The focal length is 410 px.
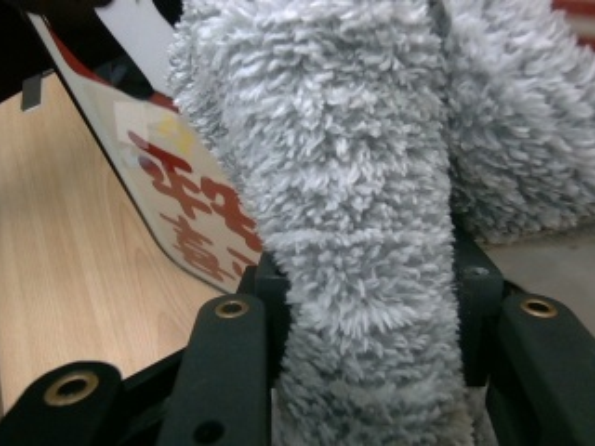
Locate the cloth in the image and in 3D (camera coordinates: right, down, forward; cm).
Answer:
(354, 168), at (1.0, -0.9, 6.7)

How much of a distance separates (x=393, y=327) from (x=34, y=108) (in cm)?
48.6

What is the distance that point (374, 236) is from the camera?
6.8 centimetres

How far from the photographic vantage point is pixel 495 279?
0.07m

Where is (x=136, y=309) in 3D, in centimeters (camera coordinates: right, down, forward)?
(-11.5, 6.3, 30.1)

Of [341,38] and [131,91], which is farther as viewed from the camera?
[131,91]

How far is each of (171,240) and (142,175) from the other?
0.193 feet

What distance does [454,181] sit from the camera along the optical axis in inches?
3.17

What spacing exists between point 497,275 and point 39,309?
1.145ft

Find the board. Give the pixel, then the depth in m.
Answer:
[186, 196], 0.213 m

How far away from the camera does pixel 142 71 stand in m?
0.16

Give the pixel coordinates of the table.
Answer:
[47, 242]

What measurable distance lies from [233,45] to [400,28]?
0.03 metres

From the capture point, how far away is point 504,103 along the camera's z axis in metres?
0.06

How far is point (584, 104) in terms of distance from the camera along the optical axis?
0.06m

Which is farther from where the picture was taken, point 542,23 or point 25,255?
point 25,255

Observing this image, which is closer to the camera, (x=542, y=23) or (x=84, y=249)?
(x=542, y=23)

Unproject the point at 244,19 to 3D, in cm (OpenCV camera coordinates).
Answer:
(-0.9, -3.4, 6.8)

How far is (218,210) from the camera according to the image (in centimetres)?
20.3

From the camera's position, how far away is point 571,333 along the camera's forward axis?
61mm
